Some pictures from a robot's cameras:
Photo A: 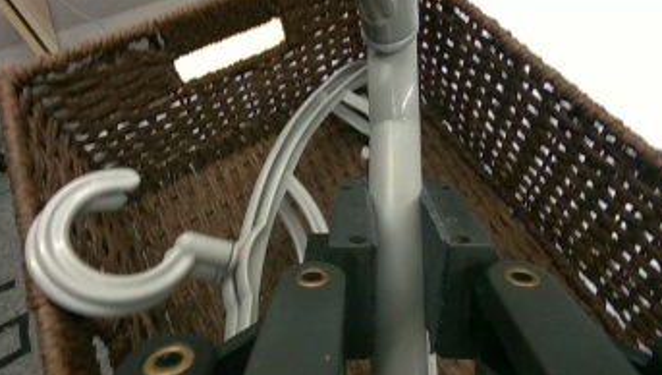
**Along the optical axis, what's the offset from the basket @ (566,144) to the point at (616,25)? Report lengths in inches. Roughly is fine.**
7

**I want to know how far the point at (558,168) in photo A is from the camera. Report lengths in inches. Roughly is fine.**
9

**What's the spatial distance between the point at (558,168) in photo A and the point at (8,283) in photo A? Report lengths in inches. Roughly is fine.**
46

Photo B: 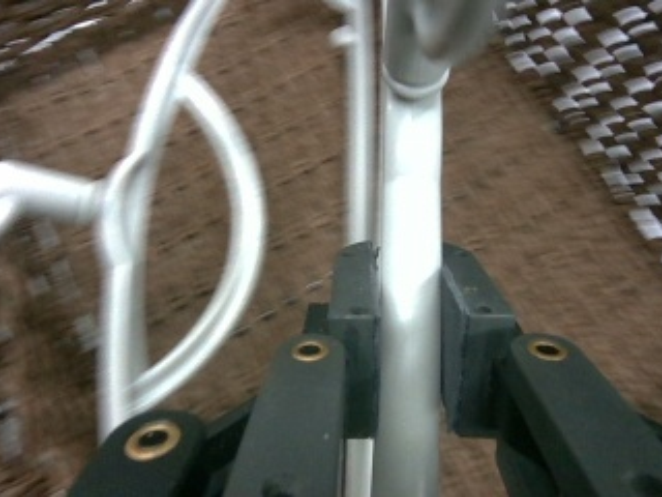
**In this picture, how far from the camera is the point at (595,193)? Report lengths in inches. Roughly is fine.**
8

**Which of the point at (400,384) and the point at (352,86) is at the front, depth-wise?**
point at (400,384)

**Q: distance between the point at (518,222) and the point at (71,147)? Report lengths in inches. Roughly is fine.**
9

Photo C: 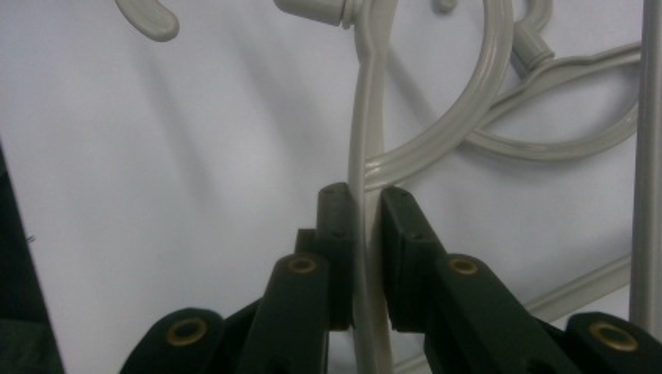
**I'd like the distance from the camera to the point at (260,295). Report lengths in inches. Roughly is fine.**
6

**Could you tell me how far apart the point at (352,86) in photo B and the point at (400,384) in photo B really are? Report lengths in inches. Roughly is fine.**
7

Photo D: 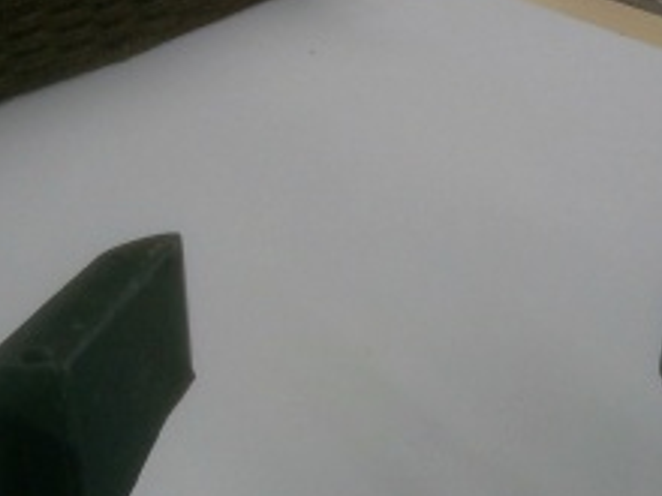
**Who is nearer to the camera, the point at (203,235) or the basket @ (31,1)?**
point at (203,235)

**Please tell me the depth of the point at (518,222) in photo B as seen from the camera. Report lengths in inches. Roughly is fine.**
8

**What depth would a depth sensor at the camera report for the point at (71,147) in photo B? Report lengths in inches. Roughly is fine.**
9

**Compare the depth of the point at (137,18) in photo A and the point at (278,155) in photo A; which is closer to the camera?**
point at (278,155) in photo A

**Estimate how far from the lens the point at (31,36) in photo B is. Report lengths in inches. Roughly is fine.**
9

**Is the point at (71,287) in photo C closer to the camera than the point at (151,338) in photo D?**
No

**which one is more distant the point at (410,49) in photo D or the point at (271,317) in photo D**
point at (410,49) in photo D

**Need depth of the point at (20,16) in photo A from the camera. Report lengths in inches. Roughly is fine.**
53

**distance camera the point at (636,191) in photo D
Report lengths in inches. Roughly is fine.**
12

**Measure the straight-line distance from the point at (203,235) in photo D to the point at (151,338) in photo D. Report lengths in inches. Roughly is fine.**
8

